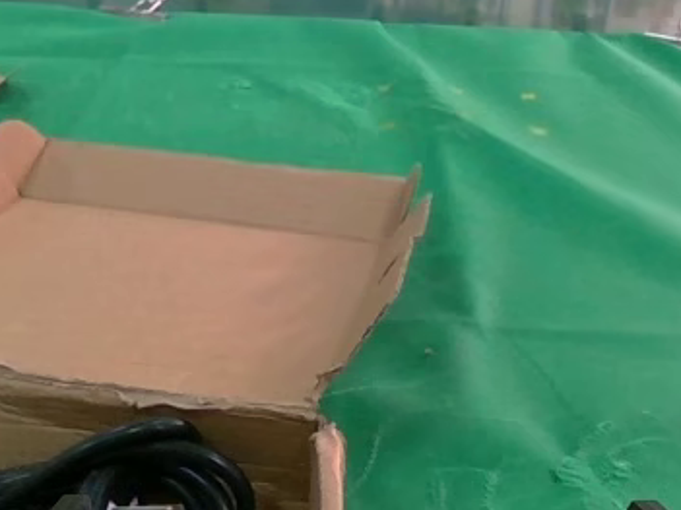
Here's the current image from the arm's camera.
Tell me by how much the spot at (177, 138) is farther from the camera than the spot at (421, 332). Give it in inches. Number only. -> 6.4
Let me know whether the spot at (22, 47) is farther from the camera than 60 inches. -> No
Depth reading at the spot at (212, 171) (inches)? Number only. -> 17.5
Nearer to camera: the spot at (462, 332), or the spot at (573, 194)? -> spot at (462, 332)
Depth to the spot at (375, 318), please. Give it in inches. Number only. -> 10.8
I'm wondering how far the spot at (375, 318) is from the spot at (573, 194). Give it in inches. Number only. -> 9.2
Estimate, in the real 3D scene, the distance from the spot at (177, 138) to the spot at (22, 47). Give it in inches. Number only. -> 9.3
